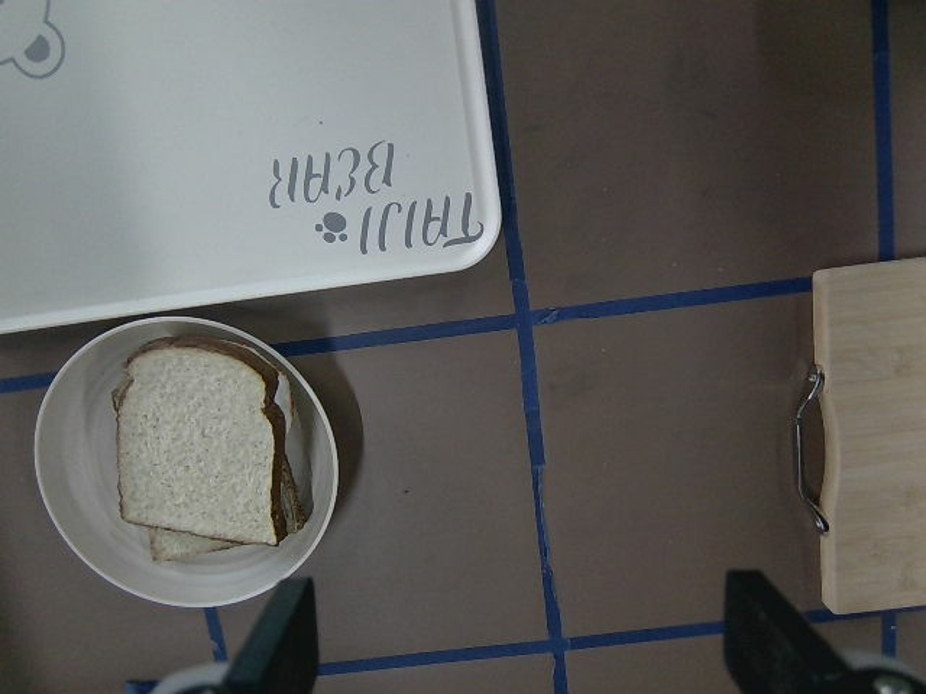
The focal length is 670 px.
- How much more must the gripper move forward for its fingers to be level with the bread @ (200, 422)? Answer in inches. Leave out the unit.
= 10.0
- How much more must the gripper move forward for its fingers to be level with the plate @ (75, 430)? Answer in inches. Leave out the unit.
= 11.5
